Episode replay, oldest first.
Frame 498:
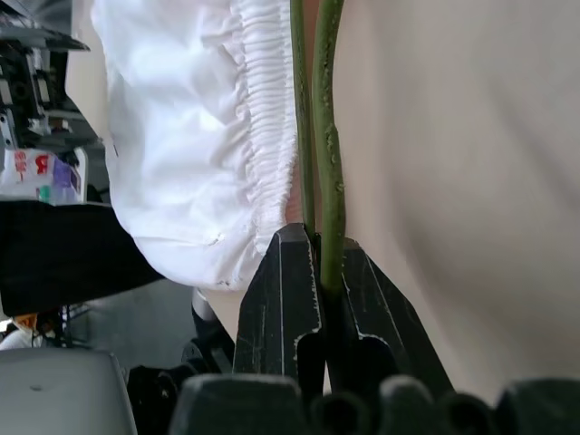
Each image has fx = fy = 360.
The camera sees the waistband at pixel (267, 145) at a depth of 0.157 metres.
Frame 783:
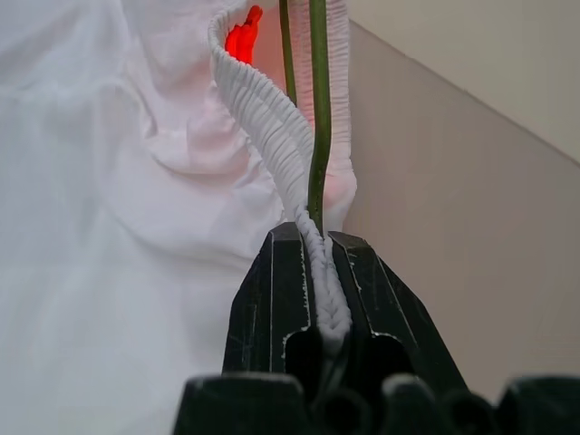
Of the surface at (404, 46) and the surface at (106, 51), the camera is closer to the surface at (106, 51).
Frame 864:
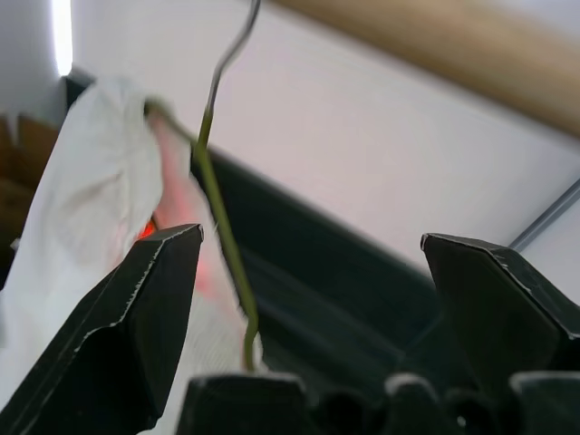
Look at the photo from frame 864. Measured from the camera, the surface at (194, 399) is 0.048 metres away.
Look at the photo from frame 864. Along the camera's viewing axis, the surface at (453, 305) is 0.088 metres out.
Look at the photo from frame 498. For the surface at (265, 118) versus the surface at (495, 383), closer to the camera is the surface at (495, 383).
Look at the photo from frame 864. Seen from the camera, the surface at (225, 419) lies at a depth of 0.047 metres.
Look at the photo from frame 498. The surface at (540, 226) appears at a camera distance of 0.093 metres.
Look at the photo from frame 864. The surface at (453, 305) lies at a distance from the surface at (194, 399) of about 0.067 metres.
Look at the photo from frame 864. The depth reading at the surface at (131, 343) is 0.062 metres.
